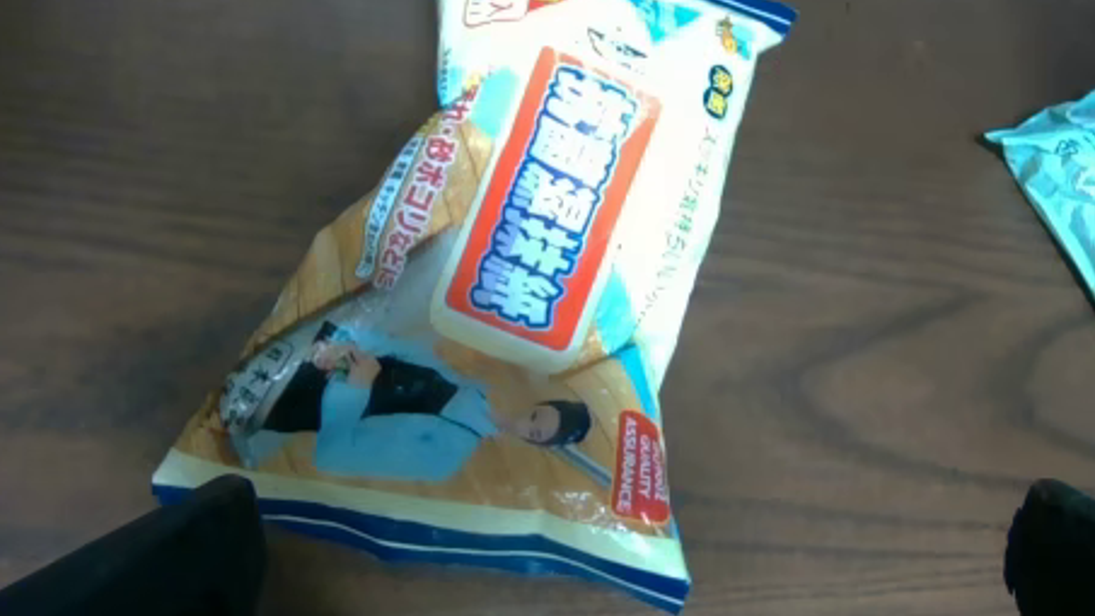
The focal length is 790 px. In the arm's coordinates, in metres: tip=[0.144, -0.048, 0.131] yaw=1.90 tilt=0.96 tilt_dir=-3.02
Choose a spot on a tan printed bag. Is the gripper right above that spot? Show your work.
Tan printed bag: pixel (409, 411)
Where the gripper would land: (479, 592)
Offset right in the image: about -0.025 m
Offset up in the image: about 0.040 m
Image right, in the arm's axes = (cos(yaw), sin(yaw)) = (cos(1.90), sin(1.90)) = (-0.323, 0.946)
Image up, in the arm's axes = (-sin(yaw), cos(yaw)) = (-0.946, -0.323)
Move = offset right * image right + offset up * image up = -0.025 * (-0.323, 0.946) + 0.040 * (-0.946, -0.323) = (-0.030, -0.037) m
Target = tip + move = (0.144, -0.048) + (-0.030, -0.037) = (0.114, -0.085) m
Distance to move = sqrt((-0.030)^2 + (-0.037)^2) = 0.048 m
Lined up (within 0.02 m)? 0.048 >= 0.02, so no
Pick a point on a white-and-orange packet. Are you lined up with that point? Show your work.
White-and-orange packet: pixel (576, 172)
Where the gripper would land: (479, 592)
Offset right in the image: about 0.013 m
Offset up in the image: about 0.112 m
Image right, in the arm's axes = (cos(yaw), sin(yaw)) = (cos(1.90), sin(1.90)) = (-0.323, 0.946)
Image up, in the arm's axes = (-sin(yaw), cos(yaw)) = (-0.946, -0.323)
Move = offset right * image right + offset up * image up = 0.013 * (-0.323, 0.946) + 0.112 * (-0.946, -0.323) = (-0.110, -0.024) m
Target = tip + move = (0.144, -0.048) + (-0.110, -0.024) = (0.034, -0.072) m
Distance to move = sqrt((-0.110)^2 + (-0.024)^2) = 0.113 m
Lined up (within 0.02 m)? 0.113 >= 0.02, so no
